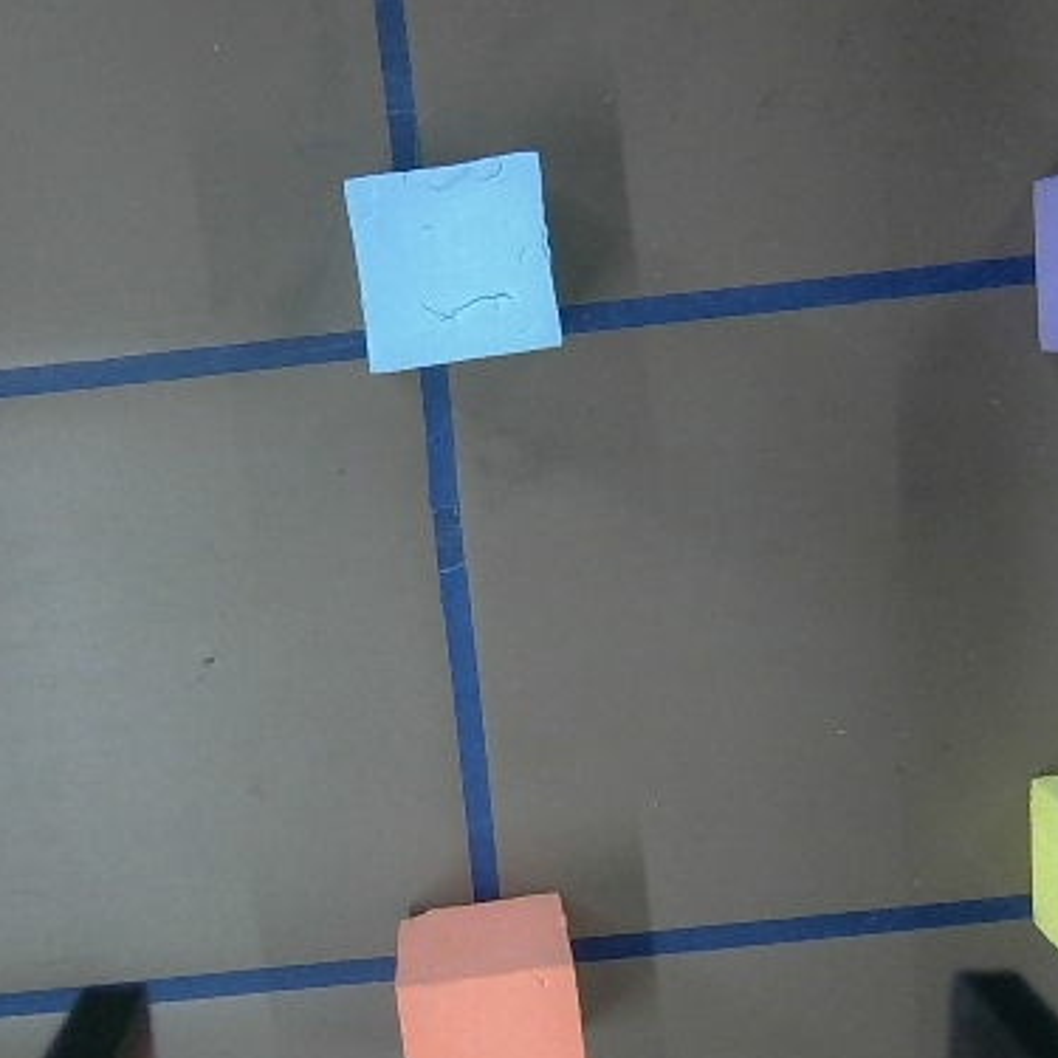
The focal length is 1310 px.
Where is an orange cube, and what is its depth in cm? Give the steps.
Position in the image: (486, 980)
Edges: (400, 1029), (577, 1007)
Span in pixels = sqrt((577 - 400)^2 + (1029 - 1007)^2) = 178 px
Real span ≈ 6.0 cm
Depth = focal length * real span / span in pixels = 1310 * 6.0 / 178 = 44.2 cm
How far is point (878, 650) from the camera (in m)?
0.485
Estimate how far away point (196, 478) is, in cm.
47.7
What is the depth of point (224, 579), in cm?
48.3
